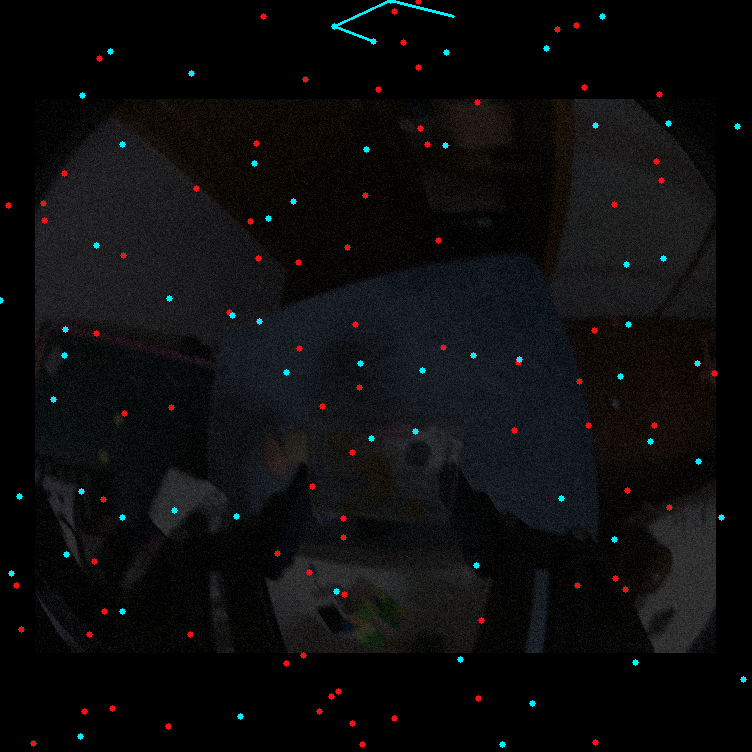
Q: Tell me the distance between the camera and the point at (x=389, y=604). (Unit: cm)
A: About 25.2 centimetres.
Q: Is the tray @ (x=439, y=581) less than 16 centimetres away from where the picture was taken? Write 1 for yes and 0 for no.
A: 0
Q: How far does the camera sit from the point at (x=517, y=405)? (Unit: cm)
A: About 28.0 centimetres.
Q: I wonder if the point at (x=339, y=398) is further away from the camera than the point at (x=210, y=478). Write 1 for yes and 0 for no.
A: 0
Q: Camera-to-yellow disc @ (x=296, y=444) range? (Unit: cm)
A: About 35.2 centimetres.
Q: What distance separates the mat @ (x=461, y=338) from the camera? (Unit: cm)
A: About 32.4 centimetres.
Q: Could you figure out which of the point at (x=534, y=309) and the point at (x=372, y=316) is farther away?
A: The point at (x=372, y=316).
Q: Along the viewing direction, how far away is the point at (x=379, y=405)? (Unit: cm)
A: About 34.1 centimetres.
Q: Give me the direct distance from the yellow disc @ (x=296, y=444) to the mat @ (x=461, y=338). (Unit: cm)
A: About 26.6 centimetres.
